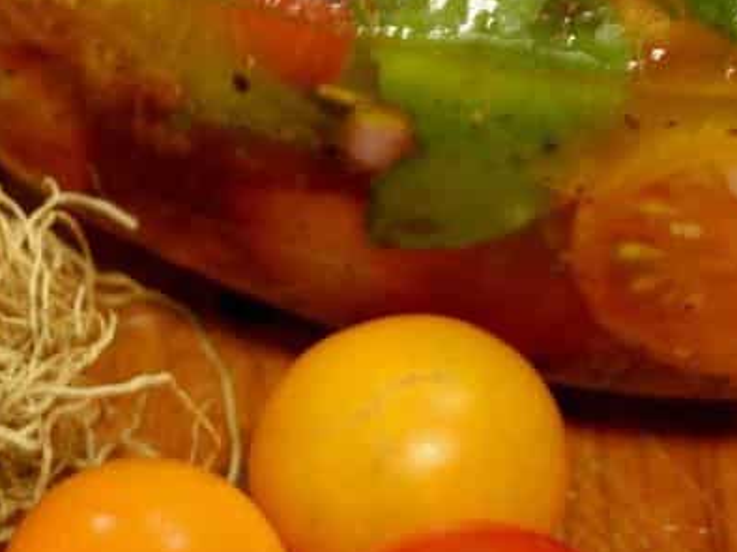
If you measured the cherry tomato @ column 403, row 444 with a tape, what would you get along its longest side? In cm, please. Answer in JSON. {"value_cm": 2.9}
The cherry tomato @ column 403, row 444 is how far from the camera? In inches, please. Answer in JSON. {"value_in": 14.3}
